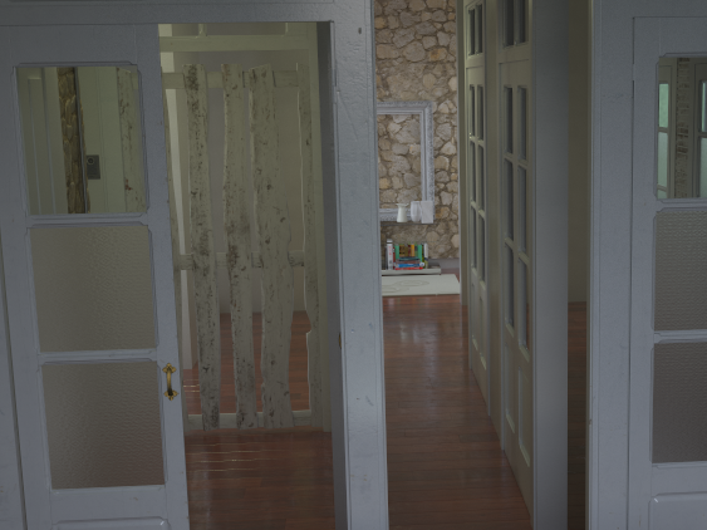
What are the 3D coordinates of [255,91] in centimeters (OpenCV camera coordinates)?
(-54, -96, 624)

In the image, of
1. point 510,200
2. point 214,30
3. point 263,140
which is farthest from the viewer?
point 214,30

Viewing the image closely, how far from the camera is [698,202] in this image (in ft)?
11.4

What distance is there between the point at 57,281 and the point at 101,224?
0.23 meters

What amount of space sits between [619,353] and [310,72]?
316 cm

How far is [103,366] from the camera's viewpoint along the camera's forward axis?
3.57m

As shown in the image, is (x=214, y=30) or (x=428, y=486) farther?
(x=214, y=30)

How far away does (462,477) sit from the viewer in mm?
5646

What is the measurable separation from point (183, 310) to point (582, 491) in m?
3.61

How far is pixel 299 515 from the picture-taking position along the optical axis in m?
5.25

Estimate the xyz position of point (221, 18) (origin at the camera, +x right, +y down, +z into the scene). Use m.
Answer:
(-0.39, -0.73, 3.37)

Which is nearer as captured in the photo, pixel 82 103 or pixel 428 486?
pixel 82 103

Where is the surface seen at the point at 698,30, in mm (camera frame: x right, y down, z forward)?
(1066, -725, 3375)

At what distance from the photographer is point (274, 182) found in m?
6.32

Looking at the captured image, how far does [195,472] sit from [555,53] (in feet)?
9.53

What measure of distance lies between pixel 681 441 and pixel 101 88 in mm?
2160

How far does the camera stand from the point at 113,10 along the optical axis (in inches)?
133

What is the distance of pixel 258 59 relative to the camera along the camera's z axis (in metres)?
9.69

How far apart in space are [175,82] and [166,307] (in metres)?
2.99

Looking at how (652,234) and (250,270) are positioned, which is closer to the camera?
(652,234)

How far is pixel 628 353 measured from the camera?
11.7 feet

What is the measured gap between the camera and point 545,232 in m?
4.68

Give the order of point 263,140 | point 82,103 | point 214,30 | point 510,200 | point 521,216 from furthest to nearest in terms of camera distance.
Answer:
point 214,30, point 263,140, point 510,200, point 521,216, point 82,103
